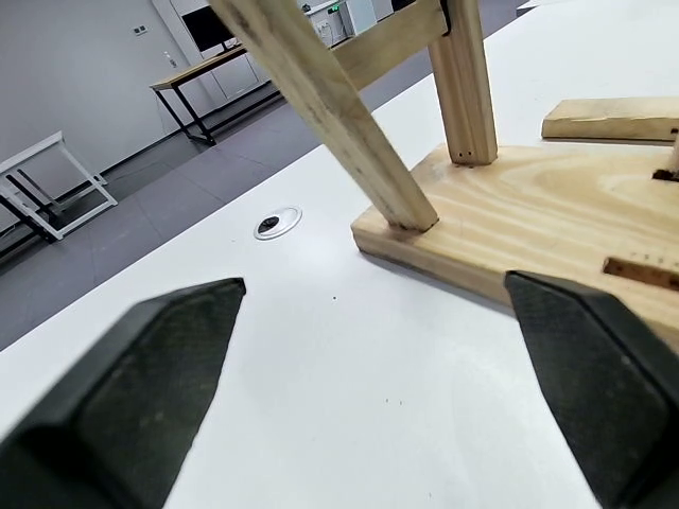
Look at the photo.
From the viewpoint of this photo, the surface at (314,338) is 23.1 cm away.
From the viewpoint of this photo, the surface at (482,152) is 26.0 cm away.
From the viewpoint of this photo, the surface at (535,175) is 23.6 cm away.
